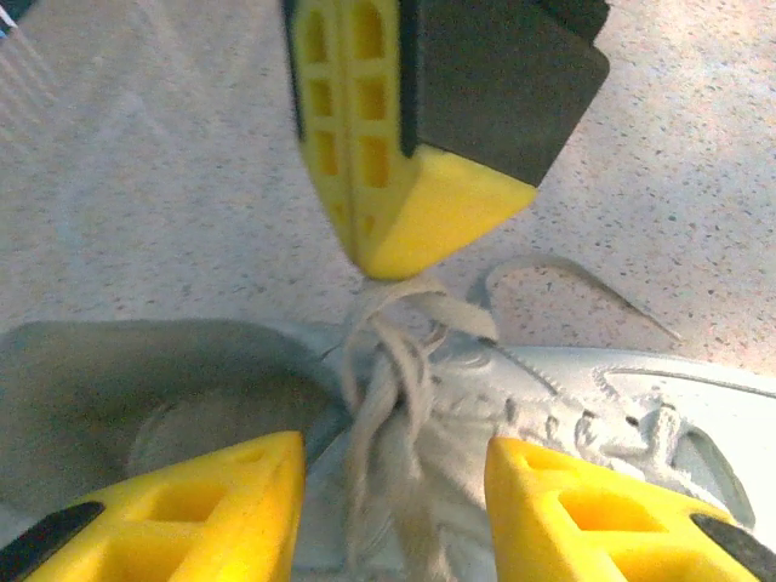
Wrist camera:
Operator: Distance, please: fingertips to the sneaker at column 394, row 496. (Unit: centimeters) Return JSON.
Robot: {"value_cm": 1.0}
